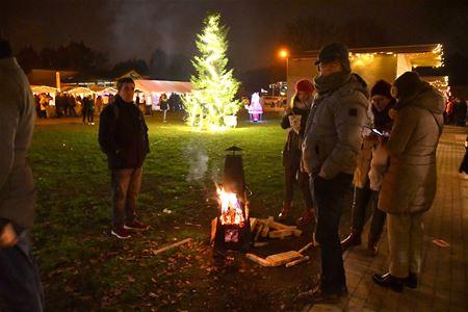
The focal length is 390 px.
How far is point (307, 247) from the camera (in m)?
5.20
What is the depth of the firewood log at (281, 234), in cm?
555.5
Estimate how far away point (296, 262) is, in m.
4.76
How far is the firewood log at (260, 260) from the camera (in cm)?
476.2
